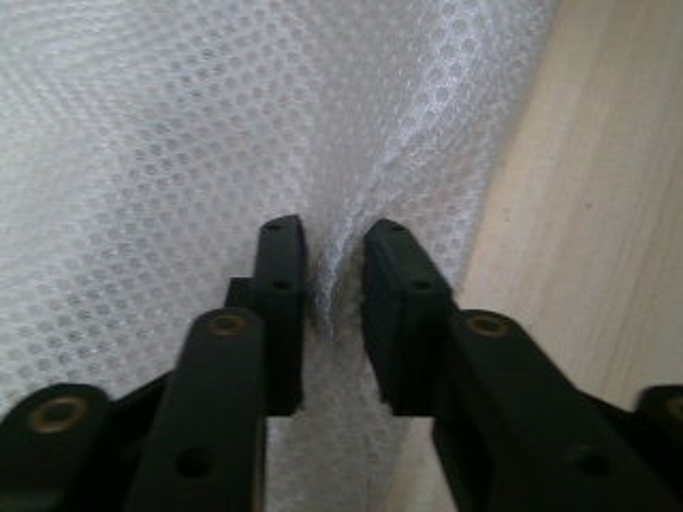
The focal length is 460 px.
depth to the cloth at (112,161) ... 11.3 cm
nearer item, the spot at pixel (438,291) vs the spot at pixel (404,434) ... The spot at pixel (438,291)
depth reading for the spot at pixel (178,62) ... 11.7 cm
depth at the spot at pixel (169,126) ... 11.3 cm
